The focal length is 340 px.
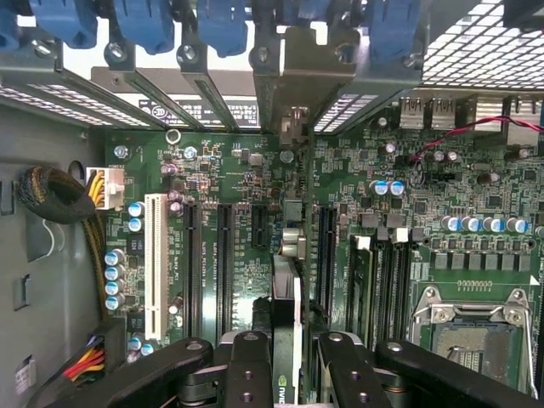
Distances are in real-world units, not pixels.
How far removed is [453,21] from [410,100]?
3.51 inches

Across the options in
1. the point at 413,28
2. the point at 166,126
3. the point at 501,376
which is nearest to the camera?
the point at 413,28

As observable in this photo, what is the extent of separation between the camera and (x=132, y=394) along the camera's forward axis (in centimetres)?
7.8

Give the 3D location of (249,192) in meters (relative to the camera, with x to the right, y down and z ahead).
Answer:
(-0.013, -0.009, 0.204)

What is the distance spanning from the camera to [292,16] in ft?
0.29

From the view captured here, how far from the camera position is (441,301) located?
20.9 centimetres

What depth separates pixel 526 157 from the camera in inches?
7.77

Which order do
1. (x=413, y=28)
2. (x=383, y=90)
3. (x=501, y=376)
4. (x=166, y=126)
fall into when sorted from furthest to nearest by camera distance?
(x=501, y=376), (x=166, y=126), (x=383, y=90), (x=413, y=28)

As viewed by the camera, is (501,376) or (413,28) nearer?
(413,28)

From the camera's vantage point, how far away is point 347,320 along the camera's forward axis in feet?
0.68

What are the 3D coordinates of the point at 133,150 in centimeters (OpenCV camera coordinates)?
(-8.4, -3.5, 20.1)

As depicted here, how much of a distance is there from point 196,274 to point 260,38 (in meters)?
0.15

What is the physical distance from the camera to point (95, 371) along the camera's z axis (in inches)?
7.20

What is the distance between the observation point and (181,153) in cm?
20.2

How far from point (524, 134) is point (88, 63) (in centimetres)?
20.1

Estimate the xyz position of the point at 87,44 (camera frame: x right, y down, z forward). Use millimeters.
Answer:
(-49, -43, 88)

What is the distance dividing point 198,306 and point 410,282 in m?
0.13

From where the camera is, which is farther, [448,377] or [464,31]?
[464,31]

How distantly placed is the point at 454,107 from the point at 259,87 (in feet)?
0.43

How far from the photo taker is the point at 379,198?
0.20 m

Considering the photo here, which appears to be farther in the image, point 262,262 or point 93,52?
point 262,262

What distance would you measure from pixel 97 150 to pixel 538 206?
0.901 ft

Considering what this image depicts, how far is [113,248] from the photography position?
0.672 ft
